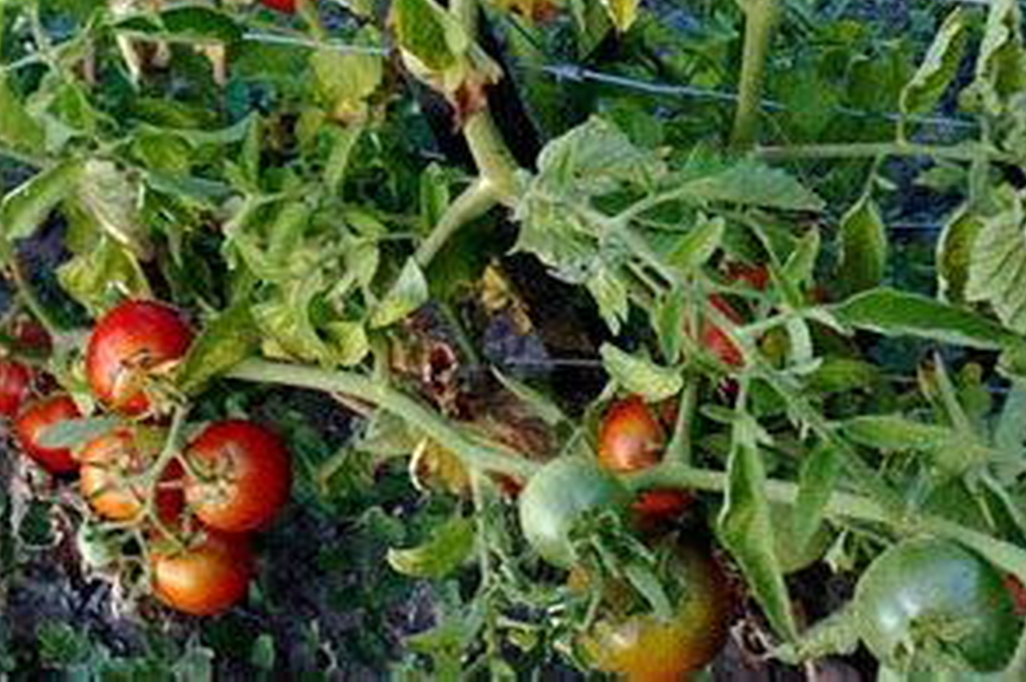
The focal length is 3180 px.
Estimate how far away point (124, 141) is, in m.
1.60
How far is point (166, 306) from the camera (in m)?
1.74
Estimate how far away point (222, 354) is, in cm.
169.9
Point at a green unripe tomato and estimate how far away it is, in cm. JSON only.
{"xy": [569, 505], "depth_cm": 144.7}
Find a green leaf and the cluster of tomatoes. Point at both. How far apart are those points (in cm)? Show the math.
Green leaf: pixel (754, 526), depth ≈ 139.3 cm
Cluster of tomatoes: pixel (145, 452), depth ≈ 174.3 cm
Gap in the image plane ≈ 28.5 cm
Depth gap = 174.3 - 139.3 = 35.0 cm
Straight-line distance = sqrt(gap in the image plane^2 + depth gap^2) = sqrt(28.5^2 + 35.0^2) = 45.1 cm
